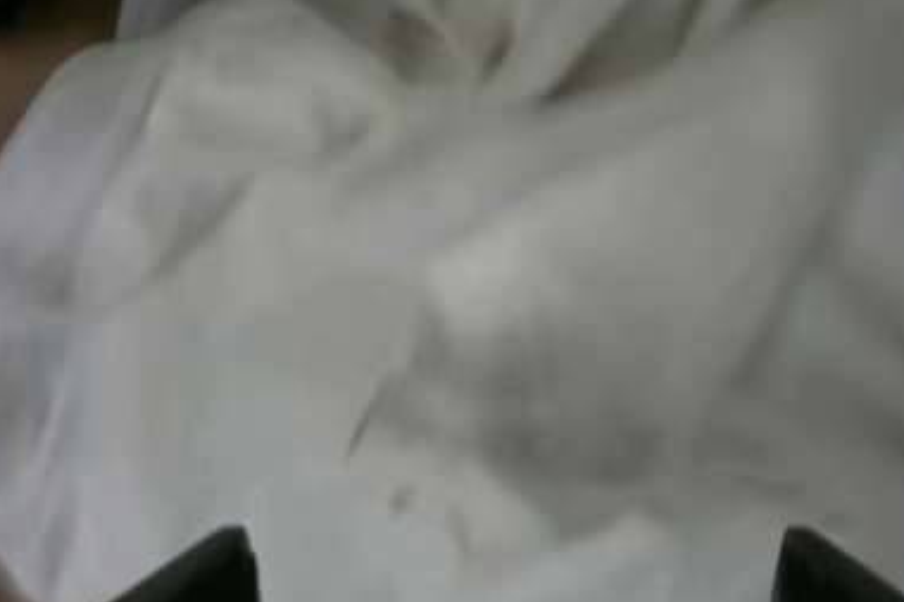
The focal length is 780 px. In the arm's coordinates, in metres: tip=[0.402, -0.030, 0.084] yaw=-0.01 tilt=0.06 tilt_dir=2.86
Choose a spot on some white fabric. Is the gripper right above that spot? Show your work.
White fabric: at (612, 215)
Spot straight below the gripper: (542, 271)
Error right in the picture ≈ 0.015 m
Error up in the picture ≈ 0.014 m
Picture right, in the arm's axes = (cos(yaw), sin(yaw)) = (cos(-0.01), sin(-0.01)) = (1.000, -0.010)
Picture up, in the arm's axes = (-sin(yaw), cos(yaw)) = (0.010, 1.000)
Move = error right · picture right + error up · picture up = 0.015 · (1.000, -0.010) + 0.014 · (0.010, 1.000) = (0.015, 0.014) m
Target = tip + move = (0.402, -0.030) + (0.015, 0.014) = (0.417, -0.016) m
Length of the move = √(0.015² + 0.014²) = 0.021 m
Lined up (within 0.02 m)? 0.021 ≥ 0.02, so no
